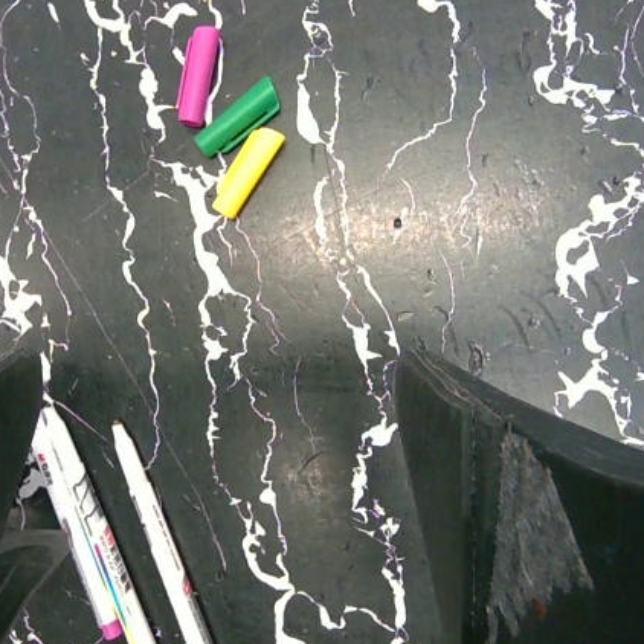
Is the white pen near (165, 554) sitting left or right of the fingertips? Left.
